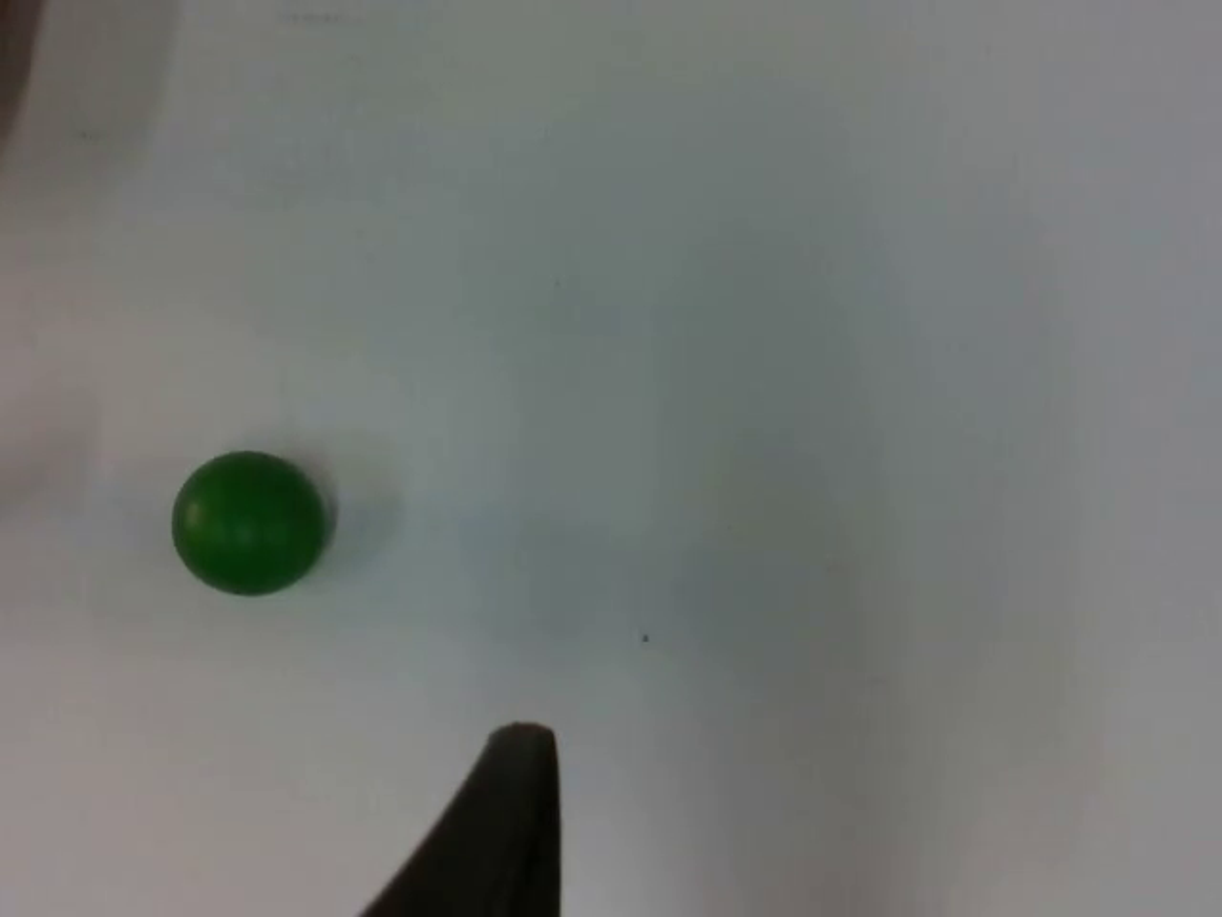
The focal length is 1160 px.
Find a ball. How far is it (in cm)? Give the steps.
Location: (245, 524)
Edge pixels: (196, 469), (303, 576)
Size in pixels = √((303 − 196)² + (576 − 469)²) = 151 px
True size ≈ 4.5 cm
Depth = focal length × true size / size in pixels = 1160 × 4.5 / 151 = 34.6 cm
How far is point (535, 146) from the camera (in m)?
0.413
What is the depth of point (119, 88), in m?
0.424
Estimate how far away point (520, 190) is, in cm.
40.9
